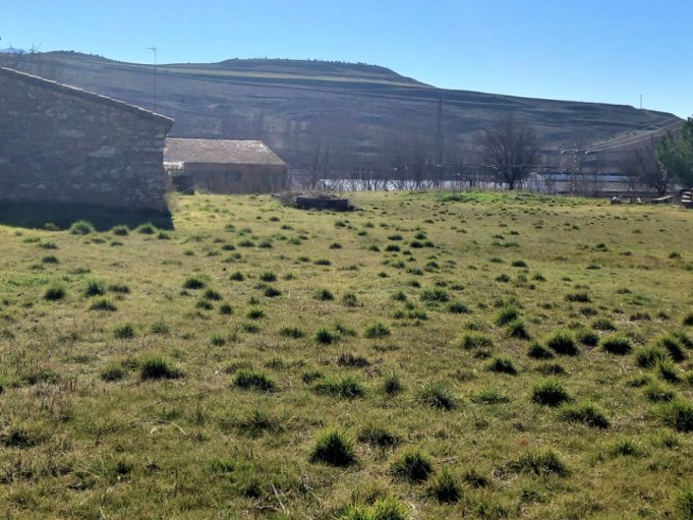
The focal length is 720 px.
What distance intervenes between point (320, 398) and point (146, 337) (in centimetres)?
274

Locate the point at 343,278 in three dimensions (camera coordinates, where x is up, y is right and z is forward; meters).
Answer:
(-0.32, -0.05, 13.24)

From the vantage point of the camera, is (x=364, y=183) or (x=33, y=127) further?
(x=364, y=183)

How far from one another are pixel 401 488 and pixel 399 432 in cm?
94

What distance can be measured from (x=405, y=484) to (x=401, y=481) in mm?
50

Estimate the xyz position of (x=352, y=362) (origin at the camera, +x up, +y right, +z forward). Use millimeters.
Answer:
(-1080, 71, 7715)

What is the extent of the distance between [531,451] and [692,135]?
57736mm

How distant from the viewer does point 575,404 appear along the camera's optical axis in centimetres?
650

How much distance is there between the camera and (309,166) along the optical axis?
76.0 metres

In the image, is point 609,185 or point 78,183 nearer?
point 78,183

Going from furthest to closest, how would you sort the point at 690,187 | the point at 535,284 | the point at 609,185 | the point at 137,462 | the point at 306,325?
1. the point at 609,185
2. the point at 690,187
3. the point at 535,284
4. the point at 306,325
5. the point at 137,462

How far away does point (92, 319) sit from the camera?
9.04 m

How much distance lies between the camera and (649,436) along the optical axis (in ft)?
19.2

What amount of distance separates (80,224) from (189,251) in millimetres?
4765

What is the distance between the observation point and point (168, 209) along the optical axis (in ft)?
79.3

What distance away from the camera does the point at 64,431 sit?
5.48 m

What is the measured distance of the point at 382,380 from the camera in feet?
23.4

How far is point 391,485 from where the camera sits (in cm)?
485

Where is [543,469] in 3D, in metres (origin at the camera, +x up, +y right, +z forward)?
(-1.47, 1.40, 5.16)

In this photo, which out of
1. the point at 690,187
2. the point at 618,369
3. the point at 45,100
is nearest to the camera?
the point at 618,369

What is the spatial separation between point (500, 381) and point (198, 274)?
6.87 meters

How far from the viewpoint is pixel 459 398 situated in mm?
6685

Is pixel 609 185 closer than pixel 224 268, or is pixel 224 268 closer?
pixel 224 268
